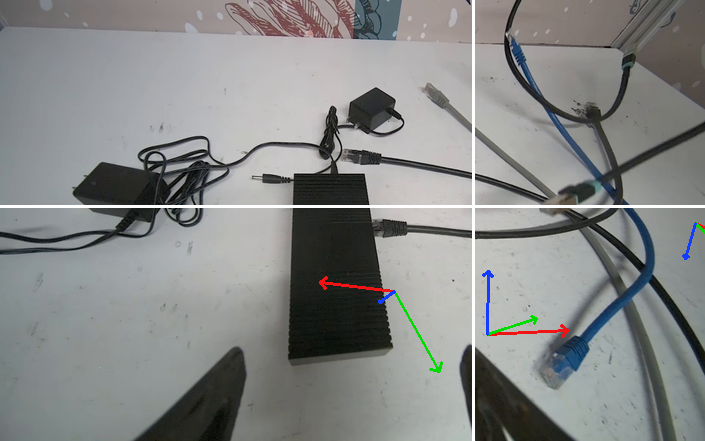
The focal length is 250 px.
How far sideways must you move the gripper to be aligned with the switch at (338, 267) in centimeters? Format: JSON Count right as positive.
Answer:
{"right_cm": -0.7}
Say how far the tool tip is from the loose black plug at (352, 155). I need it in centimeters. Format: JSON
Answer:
{"answer_cm": 21.0}
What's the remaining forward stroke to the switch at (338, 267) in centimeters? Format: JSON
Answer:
{"answer_cm": 8.5}
